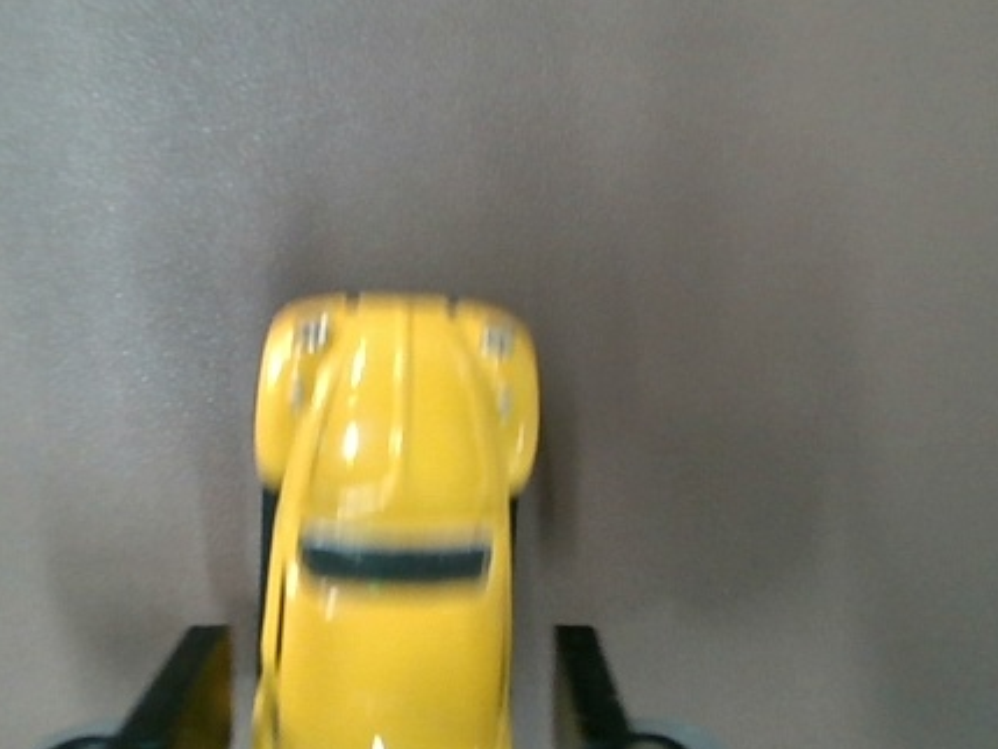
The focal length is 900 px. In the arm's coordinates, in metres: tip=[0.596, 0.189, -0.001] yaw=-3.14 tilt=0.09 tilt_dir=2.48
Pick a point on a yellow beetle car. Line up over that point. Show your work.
Yellow beetle car: at (396, 419)
Where the gripper would land: (390, 667)
Error right in the image ≈ 0.002 m
Error up in the image ≈ 0.053 m
Image right, in the arm's axes = (cos(yaw), sin(yaw)) = (cos(-3.14), sin(-3.14)) = (-1.000, -0.002)
Image up, in the arm's axes = (-sin(yaw), cos(yaw)) = (0.002, -1.000)
Move = error right × image right + error up × image up = 0.002 × (-1.000, -0.002) + 0.053 × (0.002, -1.000) = (-0.002, -0.053) m
Goal = tip + move = (0.596, 0.189) + (-0.002, -0.053) = (0.594, 0.136) m
Distance to move = √((-0.002)² + (-0.053)²) = 0.053 m
Already lined up (within 0.02 m)? 0.053 ≥ 0.02, so no
